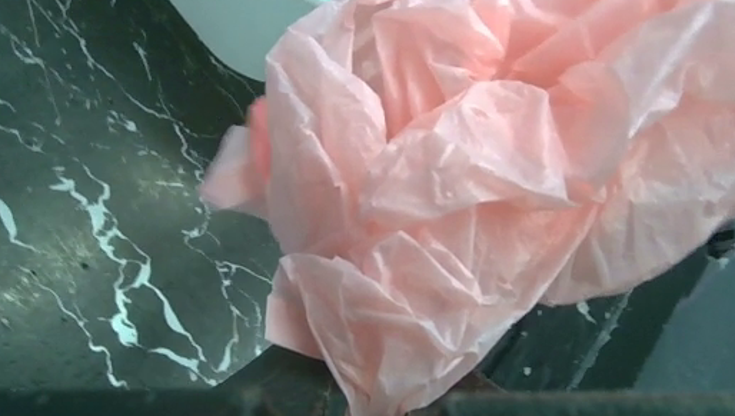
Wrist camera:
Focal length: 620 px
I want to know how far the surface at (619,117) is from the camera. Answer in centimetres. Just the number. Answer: 10.0
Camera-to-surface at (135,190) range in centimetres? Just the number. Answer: 39.5
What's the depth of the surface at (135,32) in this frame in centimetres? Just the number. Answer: 42.4
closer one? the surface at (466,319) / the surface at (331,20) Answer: surface at (466,319)
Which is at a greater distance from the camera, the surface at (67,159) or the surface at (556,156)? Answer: surface at (67,159)
